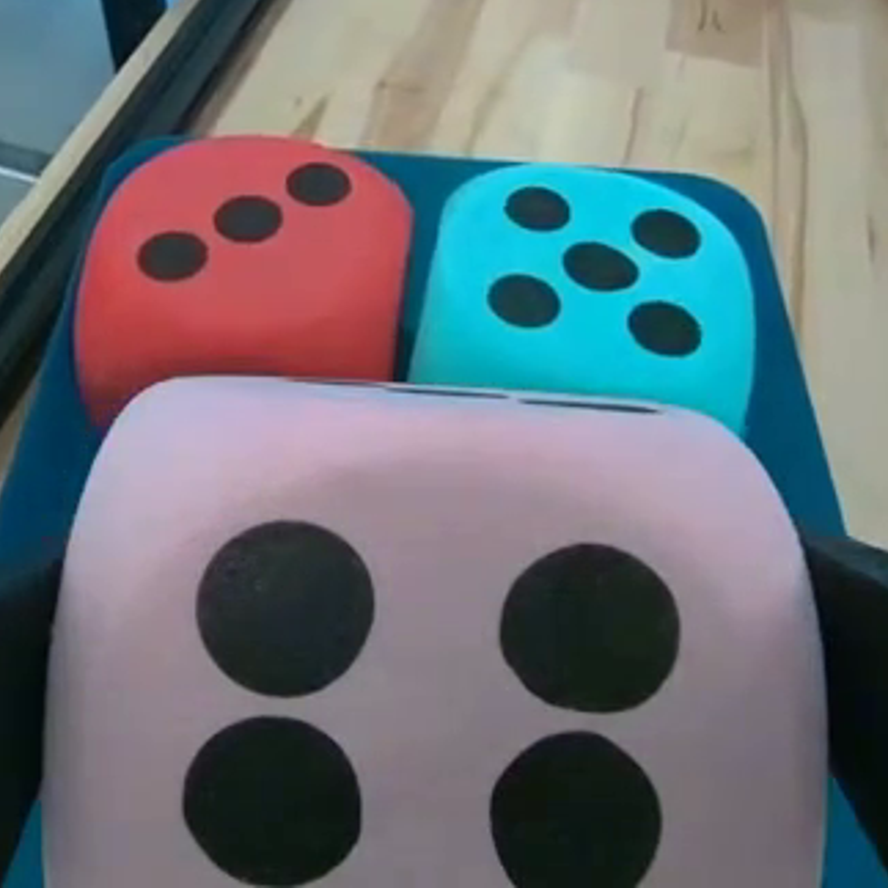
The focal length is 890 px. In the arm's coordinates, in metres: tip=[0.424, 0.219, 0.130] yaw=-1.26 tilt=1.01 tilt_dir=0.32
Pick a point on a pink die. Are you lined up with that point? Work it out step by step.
Pink die: at (438, 641)
Spot straight below the gripper: (437, 556)
Error right in the image ≈ -0.002 m
Error up in the image ≈ -0.019 m
Image right, in the arm's axes = (cos(yaw), sin(yaw)) = (cos(-1.26), sin(-1.26)) = (0.306, -0.952)
Image up, in the arm's axes = (-sin(yaw), cos(yaw)) = (0.952, 0.306)
Move = error right · image right + error up · image up = -0.002 · (0.306, -0.952) + (-0.019) · (0.952, 0.306) = (-0.019, -0.004) m
New position = tip + move = (0.424, 0.219) + (-0.019, -0.004) = (0.405, 0.215) m
Length of the move = √((-0.019)² + (-0.004)²) = 0.019 m
Lined up (within 0.02 m)? 0.019 < 0.02, so yes
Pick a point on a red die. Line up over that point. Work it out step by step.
Red die: at (240, 270)
Spot straight below the gripper: (437, 556)
Error right in the image ≈ -0.038 m
Error up in the image ≈ 0.101 m
Image right, in the arm's axes = (cos(yaw), sin(yaw)) = (cos(-1.26), sin(-1.26)) = (0.306, -0.952)
Image up, in the arm's axes = (-sin(yaw), cos(yaw)) = (0.952, 0.306)
Move = error right · image right + error up · image up = -0.038 · (0.306, -0.952) + 0.101 · (0.952, 0.306) = (0.085, 0.067) m
New position = tip + move = (0.424, 0.219) + (0.085, 0.067) = (0.509, 0.286) m
Length of the move = √(0.085² + 0.067²) = 0.108 m
Lined up to begin with (within 0.02 m)? 0.108 ≥ 0.02, so no
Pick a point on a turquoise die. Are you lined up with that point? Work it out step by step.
Turquoise die: at (595, 284)
Spot straight below the gripper: (437, 556)
Error right in the image ≈ 0.046 m
Error up in the image ≈ 0.100 m
Image right, in the arm's axes = (cos(yaw), sin(yaw)) = (cos(-1.26), sin(-1.26)) = (0.306, -0.952)
Image up, in the arm's axes = (-sin(yaw), cos(yaw)) = (0.952, 0.306)
Move = error right · image right + error up · image up = 0.046 · (0.306, -0.952) + 0.100 · (0.952, 0.306) = (0.109, -0.013) m
New position = tip + move = (0.424, 0.219) + (0.109, -0.013) = (0.533, 0.206) m
Length of the move = √(0.109² + (-0.013)²) = 0.110 m
Lined up (within 0.02 m)? 0.110 ≥ 0.02, so no
